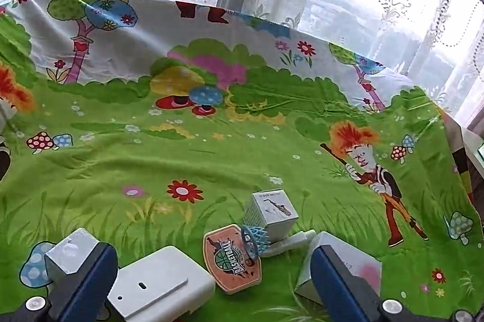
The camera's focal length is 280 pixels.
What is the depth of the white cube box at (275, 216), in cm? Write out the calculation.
Real size ≈ 5.3 cm
Edge pixels: (251, 197), (291, 228)
Apparent size = √((291 - 251)² + (228 - 197)²) = 51 px
Distance = focal length · real size / apparent size = 280 · 5.3 / 51 = 29.1 cm
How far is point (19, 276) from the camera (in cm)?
18.9
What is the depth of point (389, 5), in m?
0.504
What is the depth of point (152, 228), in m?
0.277
